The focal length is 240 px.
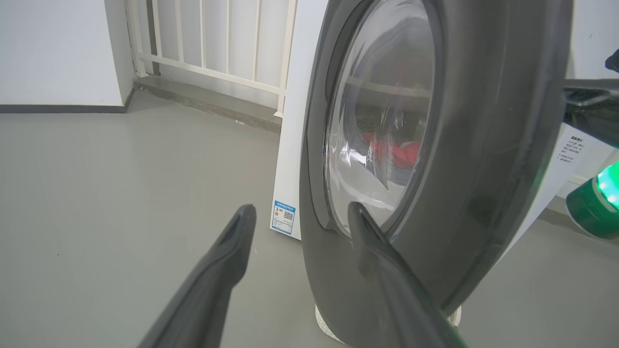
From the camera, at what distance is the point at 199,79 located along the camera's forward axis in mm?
1328

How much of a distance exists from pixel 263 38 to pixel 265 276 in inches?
42.06

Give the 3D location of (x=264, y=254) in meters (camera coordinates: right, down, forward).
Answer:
(-0.123, 0.191, 0.641)

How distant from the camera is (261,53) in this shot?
1.143m

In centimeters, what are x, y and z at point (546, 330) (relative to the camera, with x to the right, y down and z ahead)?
(74.7, 45.9, 69.1)

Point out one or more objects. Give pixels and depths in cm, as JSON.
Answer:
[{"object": "white railing", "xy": [203, 44], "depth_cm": 117.9}]

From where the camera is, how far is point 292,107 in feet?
1.681

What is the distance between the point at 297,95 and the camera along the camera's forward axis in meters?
0.498

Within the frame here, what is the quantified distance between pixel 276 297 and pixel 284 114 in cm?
42.9

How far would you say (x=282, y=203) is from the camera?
24.84 inches

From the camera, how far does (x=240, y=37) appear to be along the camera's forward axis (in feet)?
3.697

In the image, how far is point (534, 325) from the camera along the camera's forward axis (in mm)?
701

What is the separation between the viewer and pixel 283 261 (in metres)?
0.641
